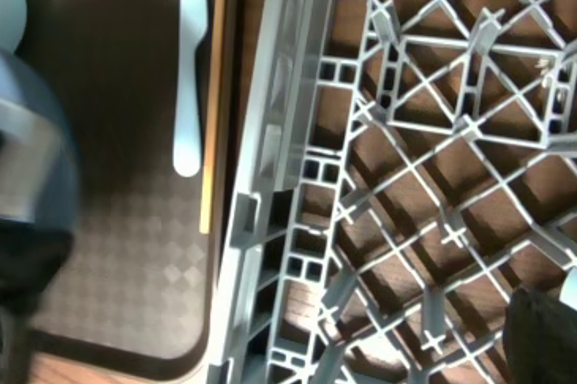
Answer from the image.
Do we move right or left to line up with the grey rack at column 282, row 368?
Right!
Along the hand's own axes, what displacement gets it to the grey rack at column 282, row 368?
Right: 0.6 in / down: 8.6 in / forward: 7.4 in
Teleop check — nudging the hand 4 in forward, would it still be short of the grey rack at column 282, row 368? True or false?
true
